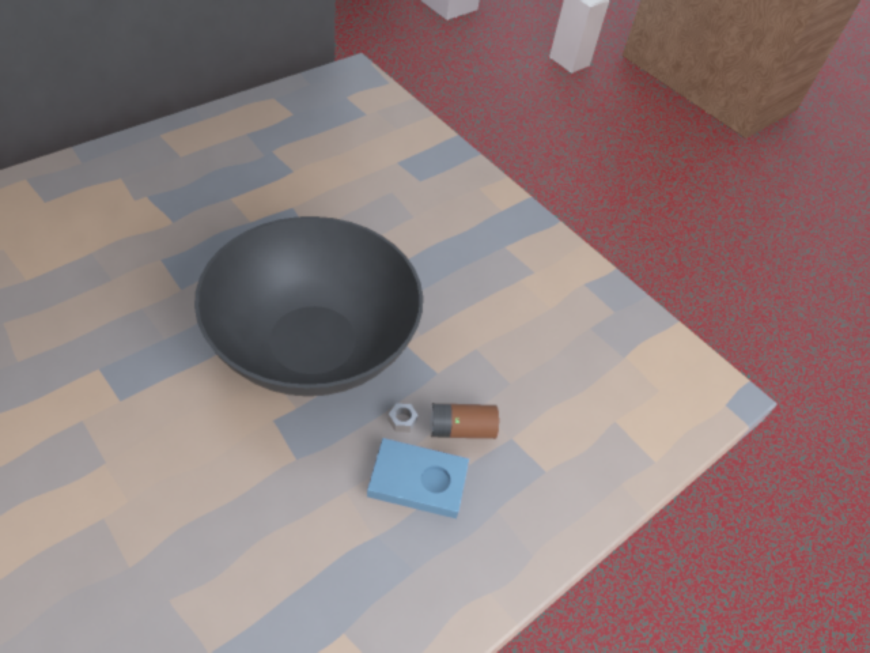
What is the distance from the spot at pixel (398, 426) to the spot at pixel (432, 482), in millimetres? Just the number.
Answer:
51
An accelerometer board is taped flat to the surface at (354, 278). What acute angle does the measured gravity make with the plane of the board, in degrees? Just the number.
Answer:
42
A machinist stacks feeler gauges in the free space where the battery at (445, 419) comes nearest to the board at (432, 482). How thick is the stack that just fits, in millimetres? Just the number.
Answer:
11
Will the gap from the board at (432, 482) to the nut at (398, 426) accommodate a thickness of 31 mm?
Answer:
No.
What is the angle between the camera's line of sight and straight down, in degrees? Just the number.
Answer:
39
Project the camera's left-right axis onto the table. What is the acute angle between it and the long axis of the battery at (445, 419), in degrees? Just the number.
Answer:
2
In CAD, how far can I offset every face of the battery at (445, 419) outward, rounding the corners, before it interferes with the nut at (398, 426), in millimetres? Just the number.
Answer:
10
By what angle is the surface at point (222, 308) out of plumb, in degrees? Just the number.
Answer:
32
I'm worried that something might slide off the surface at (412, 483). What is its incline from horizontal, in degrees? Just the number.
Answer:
0
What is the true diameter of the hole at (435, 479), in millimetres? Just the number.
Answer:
22
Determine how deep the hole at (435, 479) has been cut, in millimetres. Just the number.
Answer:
5
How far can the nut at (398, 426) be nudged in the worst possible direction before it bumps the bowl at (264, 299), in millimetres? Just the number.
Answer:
28
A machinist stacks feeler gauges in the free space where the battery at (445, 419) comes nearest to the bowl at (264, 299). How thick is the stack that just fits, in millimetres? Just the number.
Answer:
43
